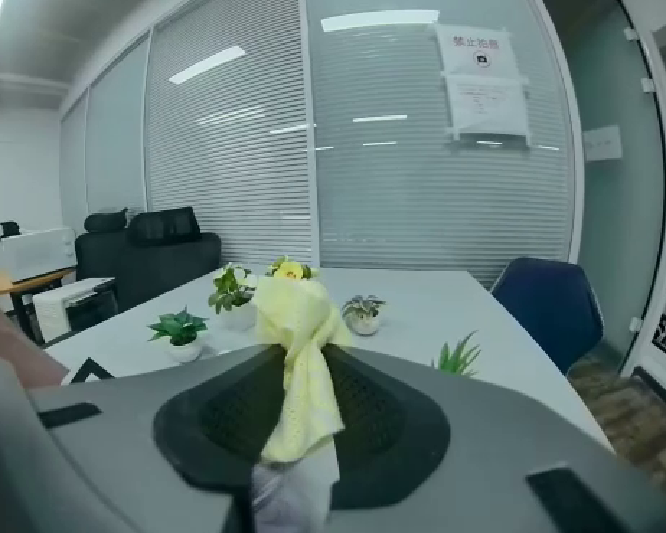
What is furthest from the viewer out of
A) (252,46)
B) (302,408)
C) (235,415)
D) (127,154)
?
(127,154)

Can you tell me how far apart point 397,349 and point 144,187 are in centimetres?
153.6

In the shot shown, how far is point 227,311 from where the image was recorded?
41.8cm

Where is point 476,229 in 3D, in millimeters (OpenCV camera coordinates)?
(553, -126, 767)

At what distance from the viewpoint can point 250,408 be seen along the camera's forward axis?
78 millimetres

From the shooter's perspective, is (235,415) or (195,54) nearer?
(235,415)

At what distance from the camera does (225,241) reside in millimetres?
984

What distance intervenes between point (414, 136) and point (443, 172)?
6.73 inches

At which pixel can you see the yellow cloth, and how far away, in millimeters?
(300, 345), 103 millimeters

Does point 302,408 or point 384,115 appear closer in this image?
point 302,408

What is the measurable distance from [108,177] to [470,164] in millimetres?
2266

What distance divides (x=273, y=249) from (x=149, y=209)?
91.7 centimetres

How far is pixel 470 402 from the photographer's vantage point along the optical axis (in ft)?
0.187

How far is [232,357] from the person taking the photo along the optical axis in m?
0.091

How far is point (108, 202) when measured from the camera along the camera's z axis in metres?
1.114

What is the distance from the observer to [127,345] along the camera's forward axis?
1.128 feet

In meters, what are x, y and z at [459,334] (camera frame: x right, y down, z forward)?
(0.266, 0.147, 0.434)

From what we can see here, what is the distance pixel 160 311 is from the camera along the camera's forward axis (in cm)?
50.1
